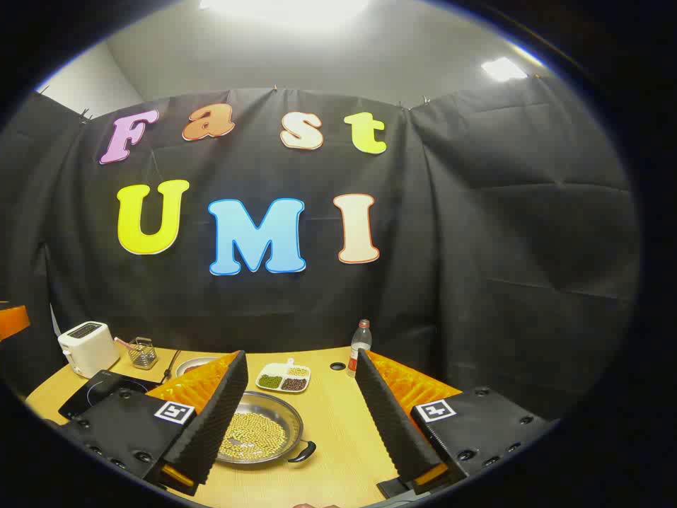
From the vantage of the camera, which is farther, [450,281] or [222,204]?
[450,281]

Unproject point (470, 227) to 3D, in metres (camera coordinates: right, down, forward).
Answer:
(0.507, -0.114, 0.751)

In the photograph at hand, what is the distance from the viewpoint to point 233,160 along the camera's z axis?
0.70 m

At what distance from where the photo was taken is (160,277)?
0.63 meters

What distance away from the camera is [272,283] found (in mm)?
774

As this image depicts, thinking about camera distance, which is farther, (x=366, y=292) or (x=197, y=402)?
(x=366, y=292)

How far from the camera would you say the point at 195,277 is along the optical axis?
67.9 cm

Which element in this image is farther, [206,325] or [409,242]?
[409,242]

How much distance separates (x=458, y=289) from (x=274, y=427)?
30.79 inches

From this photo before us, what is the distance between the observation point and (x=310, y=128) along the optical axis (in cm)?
79.4

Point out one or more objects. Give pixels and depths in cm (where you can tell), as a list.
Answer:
- shallow steel pot [264, 432]
- short black handle [305, 452]
- bottle [359, 342]: 63.9 cm
- cooktop [95, 395]
- wooden table [334, 431]

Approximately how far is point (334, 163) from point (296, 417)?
0.94 m

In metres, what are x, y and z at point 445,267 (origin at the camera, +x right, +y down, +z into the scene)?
(0.428, 0.058, 0.830)

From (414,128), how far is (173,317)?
4.768 ft

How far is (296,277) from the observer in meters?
0.80

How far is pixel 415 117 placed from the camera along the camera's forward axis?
3.090 ft

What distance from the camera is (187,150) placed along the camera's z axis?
0.64 meters

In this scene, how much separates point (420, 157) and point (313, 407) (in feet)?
3.80
